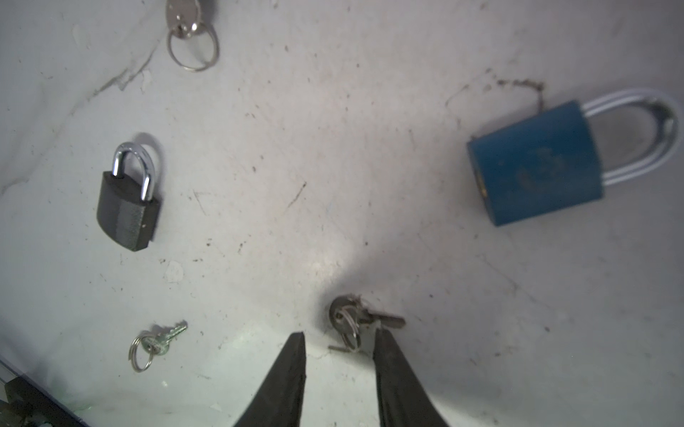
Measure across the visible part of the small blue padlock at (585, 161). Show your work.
Physical size ≈ 2.4 cm
Opposite edges: (564, 104), (599, 198)
Size in the image = √((599 − 564)² + (198 − 104)²) = 100 px
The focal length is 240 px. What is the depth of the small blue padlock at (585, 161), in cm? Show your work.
Distance from the camera = focal length × physical size / size in the image = 240 × 2.4 / 100 = 5.8 cm
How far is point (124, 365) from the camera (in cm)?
17.2
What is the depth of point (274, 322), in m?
0.115
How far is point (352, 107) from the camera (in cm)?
8.5
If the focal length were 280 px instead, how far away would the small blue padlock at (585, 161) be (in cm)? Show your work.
Distance from the camera = focal length × physical size / size in the image = 280 × 2.4 / 100 = 6.7 cm
